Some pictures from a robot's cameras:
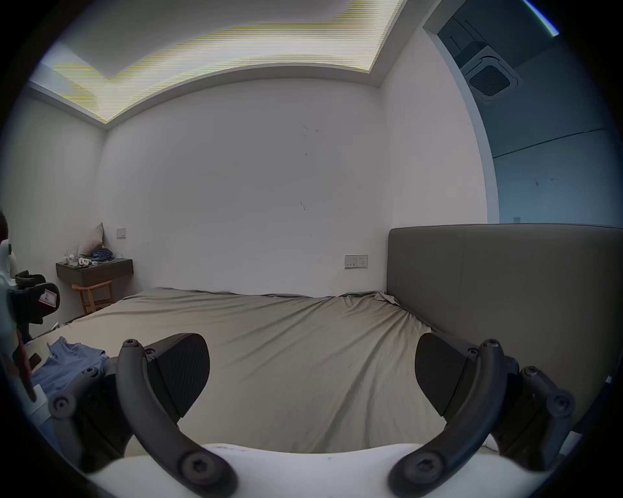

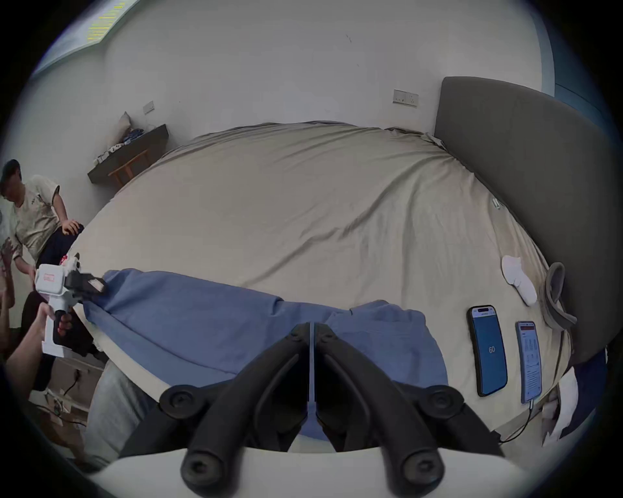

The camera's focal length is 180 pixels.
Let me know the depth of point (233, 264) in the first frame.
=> Looks like 1265 millimetres.
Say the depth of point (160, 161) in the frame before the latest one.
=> Looks like 1140 millimetres.
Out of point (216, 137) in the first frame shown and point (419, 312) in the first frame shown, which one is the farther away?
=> Probably point (216, 137) in the first frame shown.
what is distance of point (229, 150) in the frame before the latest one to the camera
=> I'd estimate 1189 millimetres.
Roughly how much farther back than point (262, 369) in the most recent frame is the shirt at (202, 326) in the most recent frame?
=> I'd say 149 millimetres.
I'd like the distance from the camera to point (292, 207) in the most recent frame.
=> The depth is 406 millimetres.
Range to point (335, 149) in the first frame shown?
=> Estimated at 1243 millimetres.
